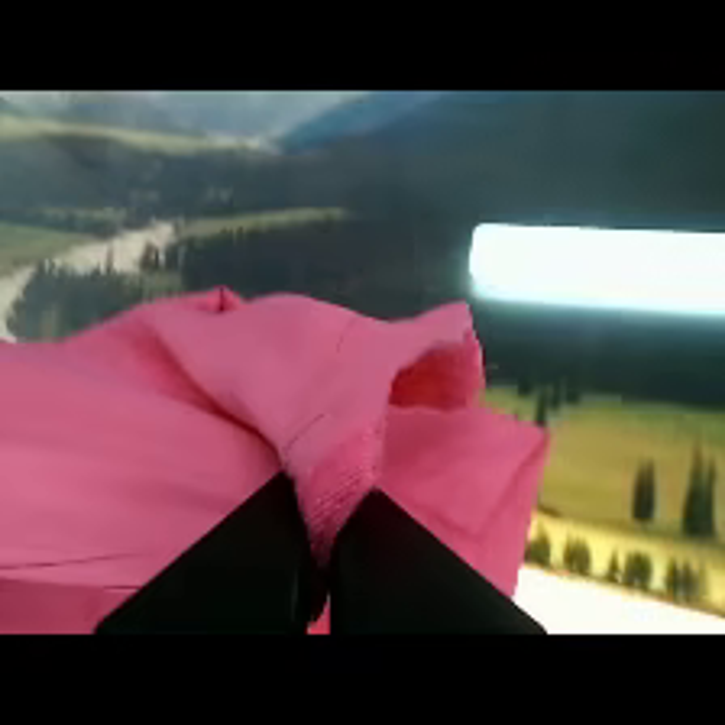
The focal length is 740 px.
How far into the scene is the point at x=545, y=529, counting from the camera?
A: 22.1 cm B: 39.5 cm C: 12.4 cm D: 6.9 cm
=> B
